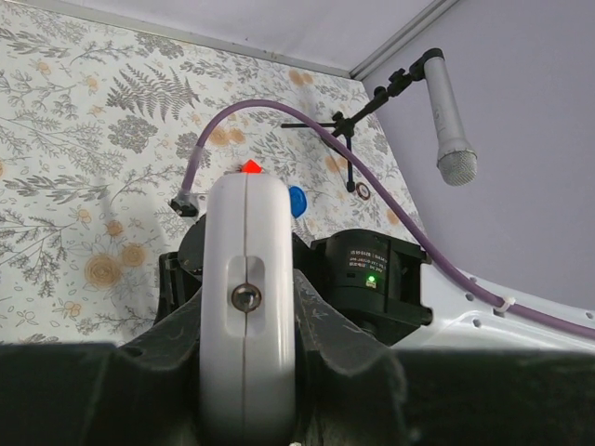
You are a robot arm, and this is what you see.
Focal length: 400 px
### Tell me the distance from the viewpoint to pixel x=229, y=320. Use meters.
Depth: 0.077 meters.

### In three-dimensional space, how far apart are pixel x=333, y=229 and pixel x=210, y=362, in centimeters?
~65.9 centimeters

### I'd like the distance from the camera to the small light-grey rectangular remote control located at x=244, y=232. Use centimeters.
Depth: 8.3 centimeters.

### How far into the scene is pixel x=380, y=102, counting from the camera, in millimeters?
Depth: 705 millimeters.

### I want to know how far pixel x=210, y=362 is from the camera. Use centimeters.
Estimated at 7.5 centimeters.

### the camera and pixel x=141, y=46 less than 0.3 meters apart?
no

